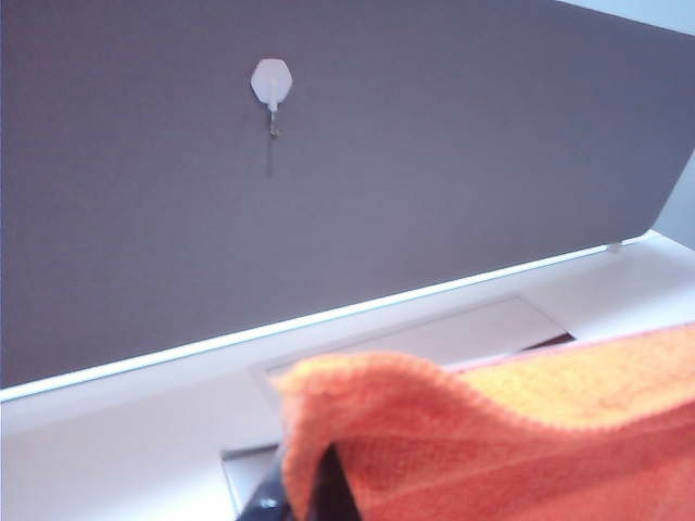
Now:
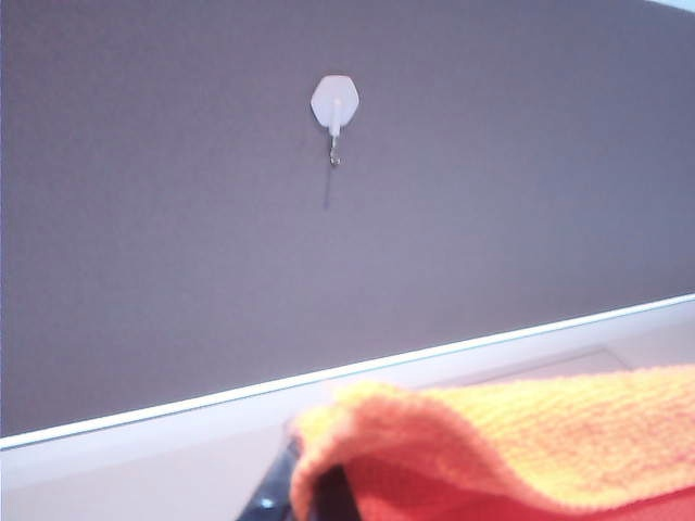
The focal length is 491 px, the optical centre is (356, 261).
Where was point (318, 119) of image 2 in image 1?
[258, 96]
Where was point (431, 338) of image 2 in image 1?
[369, 293]
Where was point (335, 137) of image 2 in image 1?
[273, 112]
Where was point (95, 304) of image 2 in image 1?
[64, 268]
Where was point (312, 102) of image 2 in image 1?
[251, 81]
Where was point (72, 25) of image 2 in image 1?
[40, 18]
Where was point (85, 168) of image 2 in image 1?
[53, 143]
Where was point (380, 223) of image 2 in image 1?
[317, 189]
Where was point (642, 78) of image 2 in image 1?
[533, 59]
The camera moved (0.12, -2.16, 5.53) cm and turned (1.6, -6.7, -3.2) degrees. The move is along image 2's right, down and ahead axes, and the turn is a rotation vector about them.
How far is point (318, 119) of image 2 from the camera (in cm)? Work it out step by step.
Match in image 1: (258, 96)
Lens distortion: small
Without the rotation = (258, 96) rotated by (-1.6, 6.7, 3.2) degrees = (326, 110)
Parallax in y = 110 - 119 = -9 px, too small to triangulate
Depth by eye ≈ 30.2 cm
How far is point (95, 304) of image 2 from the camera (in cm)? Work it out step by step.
Match in image 1: (64, 268)
Lens distortion: small
Without the rotation = (64, 268) rotated by (-1.6, 6.7, 3.2) degrees = (137, 267)
Parallax in x = 137 - 95 = 42 px
Pixels from centre = 137 - 356 = -219 px
Depth = (focal length · move right - pixels from centre · move ahead) / parallax = (491 · 0.12 - (-219) · 5.53) / 42 = (58.92 - (-1211.07)) / 42 = 1269.99 / 42 = 30.2 cm
